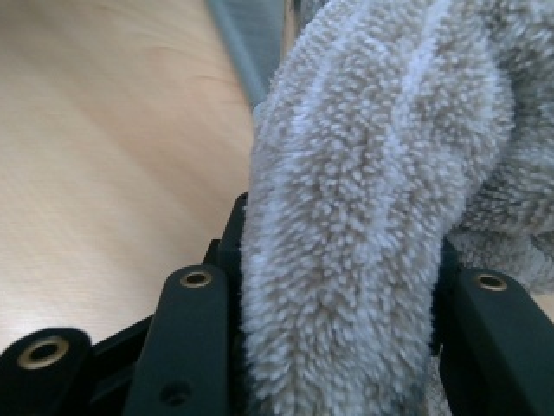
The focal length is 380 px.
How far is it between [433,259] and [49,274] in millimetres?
111

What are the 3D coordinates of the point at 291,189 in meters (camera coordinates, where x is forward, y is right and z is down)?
(0.068, 0.003, -0.003)

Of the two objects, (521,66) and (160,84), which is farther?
(160,84)

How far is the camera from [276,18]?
190 millimetres

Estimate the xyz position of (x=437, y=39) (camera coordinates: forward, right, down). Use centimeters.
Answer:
(6.9, 3.0, -3.2)

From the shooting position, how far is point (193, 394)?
0.157 ft

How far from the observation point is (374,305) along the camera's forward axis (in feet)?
0.21

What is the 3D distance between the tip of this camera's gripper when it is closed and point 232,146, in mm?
55

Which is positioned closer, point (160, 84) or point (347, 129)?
point (347, 129)

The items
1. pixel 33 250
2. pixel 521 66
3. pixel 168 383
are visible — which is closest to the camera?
pixel 168 383

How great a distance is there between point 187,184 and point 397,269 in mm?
91

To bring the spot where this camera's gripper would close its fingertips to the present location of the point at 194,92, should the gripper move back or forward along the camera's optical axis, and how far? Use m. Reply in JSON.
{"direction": "forward", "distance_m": 0.050}

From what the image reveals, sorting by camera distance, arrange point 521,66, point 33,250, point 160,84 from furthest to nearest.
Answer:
point 160,84
point 33,250
point 521,66

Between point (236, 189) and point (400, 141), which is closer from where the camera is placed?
point (400, 141)

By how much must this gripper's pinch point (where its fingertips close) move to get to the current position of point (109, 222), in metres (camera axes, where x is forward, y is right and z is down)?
(0.016, -0.069, -0.001)

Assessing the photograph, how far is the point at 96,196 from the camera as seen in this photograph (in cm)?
13.3

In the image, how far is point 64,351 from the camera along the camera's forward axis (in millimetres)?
59

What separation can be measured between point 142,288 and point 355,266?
0.08m

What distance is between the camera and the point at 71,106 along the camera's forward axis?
0.510 ft

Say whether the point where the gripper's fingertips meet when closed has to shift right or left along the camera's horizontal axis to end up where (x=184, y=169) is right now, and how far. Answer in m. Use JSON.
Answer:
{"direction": "left", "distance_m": 0.047}

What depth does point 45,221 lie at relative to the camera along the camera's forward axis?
0.418 feet

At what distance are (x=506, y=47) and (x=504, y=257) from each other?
0.05 metres

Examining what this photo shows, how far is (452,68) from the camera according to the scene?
69mm

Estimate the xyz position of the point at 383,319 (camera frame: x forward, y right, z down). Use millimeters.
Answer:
(64, 18, 19)

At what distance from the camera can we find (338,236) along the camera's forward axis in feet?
0.21

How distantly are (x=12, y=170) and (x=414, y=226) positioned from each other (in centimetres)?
14.0

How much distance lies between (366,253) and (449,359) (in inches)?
1.07
